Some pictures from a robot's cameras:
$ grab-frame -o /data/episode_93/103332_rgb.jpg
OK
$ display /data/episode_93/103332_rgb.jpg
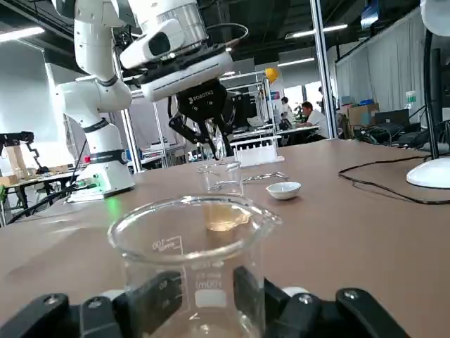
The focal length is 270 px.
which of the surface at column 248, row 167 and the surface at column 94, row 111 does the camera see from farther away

It would be the surface at column 248, row 167.

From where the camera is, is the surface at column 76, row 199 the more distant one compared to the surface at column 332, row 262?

yep

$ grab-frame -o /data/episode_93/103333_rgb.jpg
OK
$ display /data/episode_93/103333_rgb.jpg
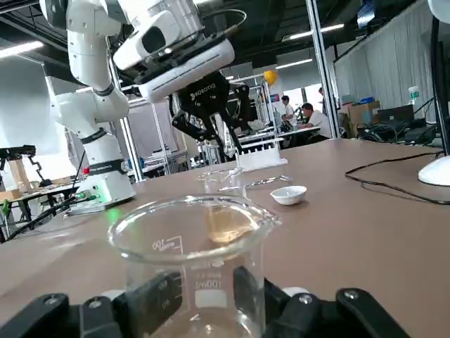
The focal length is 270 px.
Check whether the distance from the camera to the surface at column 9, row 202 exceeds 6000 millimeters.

nope

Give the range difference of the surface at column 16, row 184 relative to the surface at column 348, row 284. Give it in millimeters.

By about 2619 millimeters.

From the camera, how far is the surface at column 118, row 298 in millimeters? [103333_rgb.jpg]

103 millimeters, roughly.

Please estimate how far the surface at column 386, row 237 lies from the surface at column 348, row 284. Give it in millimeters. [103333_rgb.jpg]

It's about 107 millimeters.

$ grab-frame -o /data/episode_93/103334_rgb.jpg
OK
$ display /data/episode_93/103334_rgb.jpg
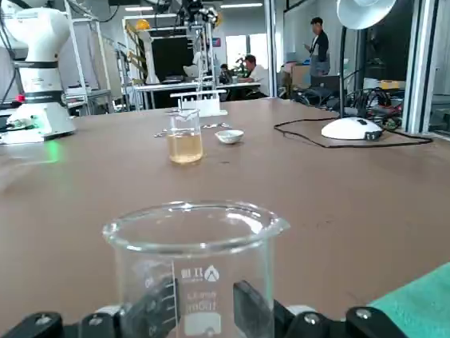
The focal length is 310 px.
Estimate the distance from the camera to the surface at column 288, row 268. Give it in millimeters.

Around 272 millimeters.

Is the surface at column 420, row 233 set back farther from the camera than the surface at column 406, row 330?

yep

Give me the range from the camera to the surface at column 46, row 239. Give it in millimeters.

Depth: 359 millimeters.

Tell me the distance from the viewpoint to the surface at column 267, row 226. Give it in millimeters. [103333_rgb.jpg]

Approximately 107 millimeters.

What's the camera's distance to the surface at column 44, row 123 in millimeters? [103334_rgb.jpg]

It's about 1005 millimeters away.

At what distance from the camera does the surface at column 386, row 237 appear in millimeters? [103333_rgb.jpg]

Looks like 316 millimeters.

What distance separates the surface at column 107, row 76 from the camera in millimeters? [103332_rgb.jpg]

Around 834 millimeters.

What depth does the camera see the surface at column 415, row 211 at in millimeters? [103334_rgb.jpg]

Depth: 357 millimeters.

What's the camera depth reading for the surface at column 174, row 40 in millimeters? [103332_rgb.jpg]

Somewhere near 346 millimeters.

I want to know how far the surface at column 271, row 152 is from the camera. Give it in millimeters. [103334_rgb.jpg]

About 652 millimeters.

